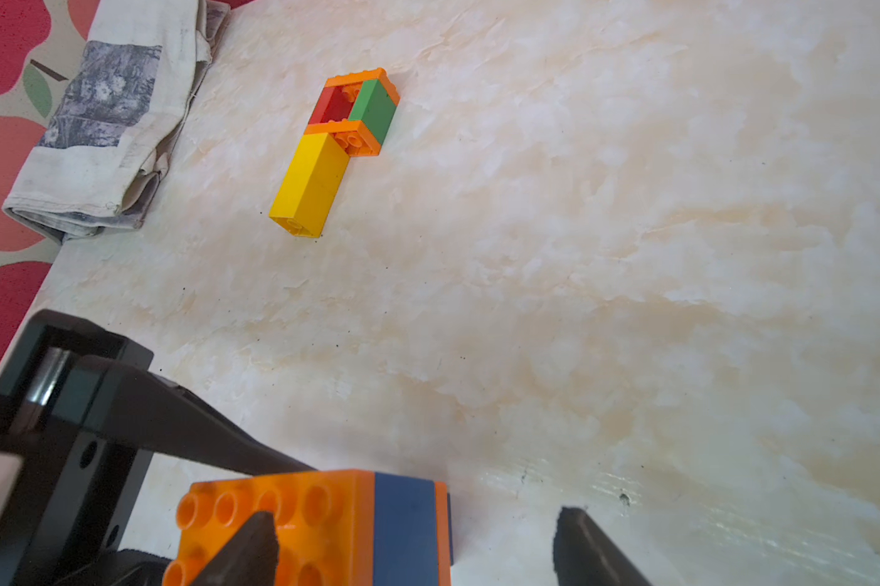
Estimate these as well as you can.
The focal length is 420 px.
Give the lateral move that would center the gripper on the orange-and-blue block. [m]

left 0.025 metres

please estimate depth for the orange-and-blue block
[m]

0.118 metres

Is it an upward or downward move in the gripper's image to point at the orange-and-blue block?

down

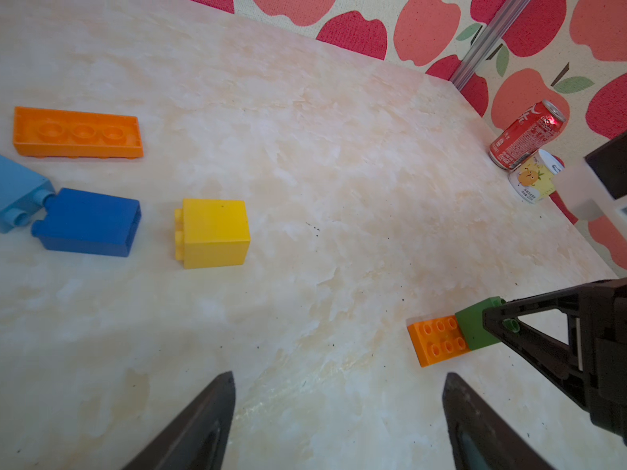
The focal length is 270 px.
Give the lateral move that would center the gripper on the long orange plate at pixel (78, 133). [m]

left 0.183 metres

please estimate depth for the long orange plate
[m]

0.187 metres

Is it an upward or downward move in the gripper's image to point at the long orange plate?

up

